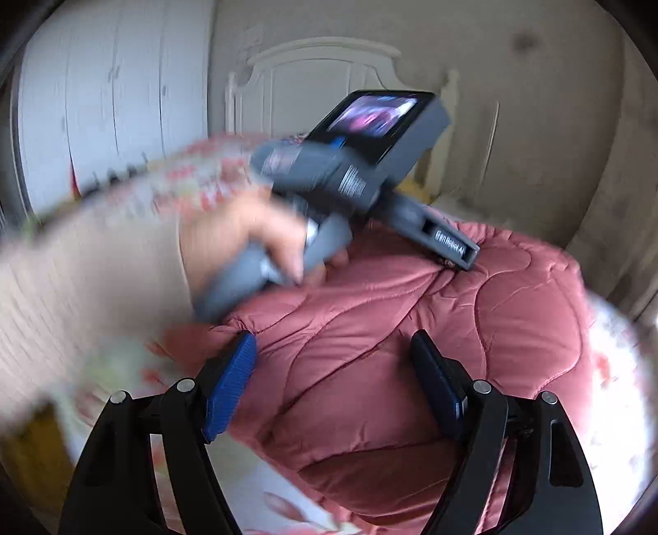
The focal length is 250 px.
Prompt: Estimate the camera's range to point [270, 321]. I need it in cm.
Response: 11.9 cm

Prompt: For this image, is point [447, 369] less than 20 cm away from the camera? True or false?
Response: true

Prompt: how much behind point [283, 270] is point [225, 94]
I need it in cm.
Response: 120.1 cm

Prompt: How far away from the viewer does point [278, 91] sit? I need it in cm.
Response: 114.9 cm

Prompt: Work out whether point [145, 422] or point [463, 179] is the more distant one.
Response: point [463, 179]

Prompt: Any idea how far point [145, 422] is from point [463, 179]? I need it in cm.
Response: 114.8 cm

